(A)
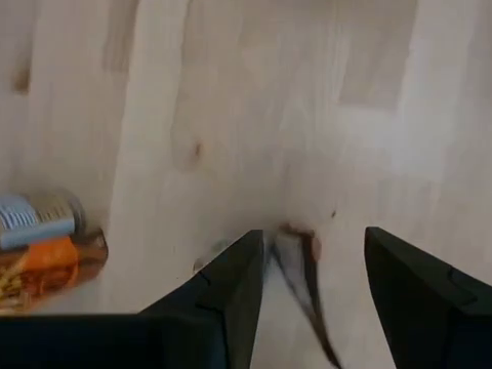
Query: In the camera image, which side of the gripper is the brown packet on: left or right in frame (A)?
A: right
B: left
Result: B: left
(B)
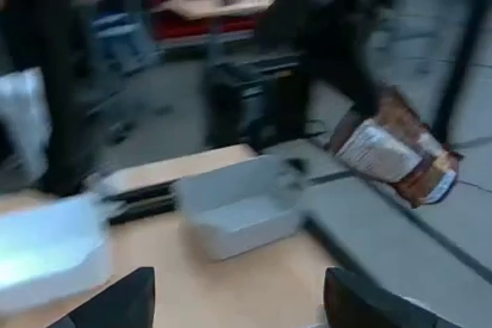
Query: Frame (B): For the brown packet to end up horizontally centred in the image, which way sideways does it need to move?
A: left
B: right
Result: A: left
